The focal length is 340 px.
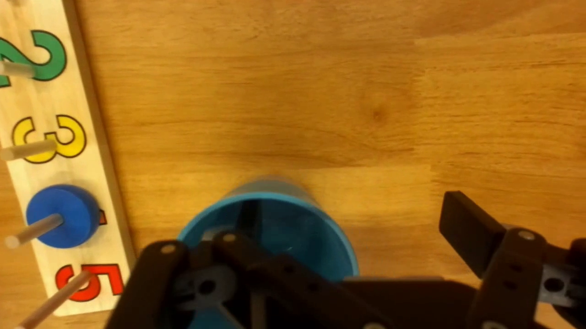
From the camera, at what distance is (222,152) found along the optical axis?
0.205 m

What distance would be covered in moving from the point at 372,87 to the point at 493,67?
0.072 meters

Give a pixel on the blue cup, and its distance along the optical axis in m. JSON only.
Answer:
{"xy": [302, 233], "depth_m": 0.210}

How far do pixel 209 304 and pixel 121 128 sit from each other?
0.438 ft

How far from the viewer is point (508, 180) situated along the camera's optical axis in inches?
8.34

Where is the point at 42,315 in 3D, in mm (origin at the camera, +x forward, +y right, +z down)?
(168, -126, 75)

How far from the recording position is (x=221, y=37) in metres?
0.192

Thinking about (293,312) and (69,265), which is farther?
(69,265)

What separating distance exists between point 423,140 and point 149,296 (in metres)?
0.175

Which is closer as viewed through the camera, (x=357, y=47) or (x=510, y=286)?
(x=510, y=286)

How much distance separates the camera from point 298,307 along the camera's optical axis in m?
0.079

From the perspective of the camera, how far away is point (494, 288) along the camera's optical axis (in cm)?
8.2

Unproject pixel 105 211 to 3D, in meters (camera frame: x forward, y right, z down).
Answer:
(0.201, -0.112, 0.027)

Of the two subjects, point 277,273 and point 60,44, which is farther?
point 60,44

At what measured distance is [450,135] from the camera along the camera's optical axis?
206mm

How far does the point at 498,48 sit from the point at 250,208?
0.172 m

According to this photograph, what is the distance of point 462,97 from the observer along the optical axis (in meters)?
0.201

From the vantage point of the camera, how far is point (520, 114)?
20.4 centimetres
